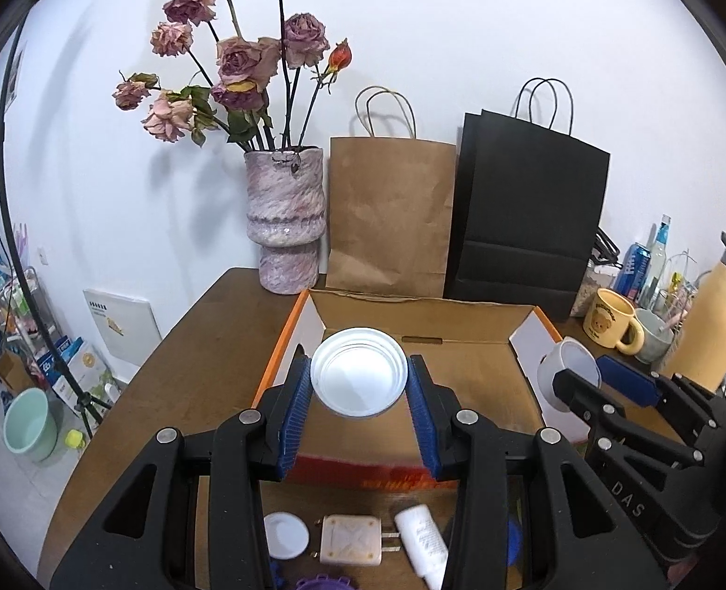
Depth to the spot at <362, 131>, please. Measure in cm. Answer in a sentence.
The camera sees the spot at <362, 131> at a depth of 43.3 cm.
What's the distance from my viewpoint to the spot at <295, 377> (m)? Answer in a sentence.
Looking through the camera, the spot at <295, 377> is about 0.097 m away.
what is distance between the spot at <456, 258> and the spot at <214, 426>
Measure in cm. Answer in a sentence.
The spot at <214, 426> lies at a distance from the spot at <456, 258> of about 40.5 cm.
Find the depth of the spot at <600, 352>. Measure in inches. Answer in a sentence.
The estimated depth of the spot at <600, 352> from the camera is 14.6 in.
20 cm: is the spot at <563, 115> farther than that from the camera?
Yes
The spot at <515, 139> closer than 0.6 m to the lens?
Yes
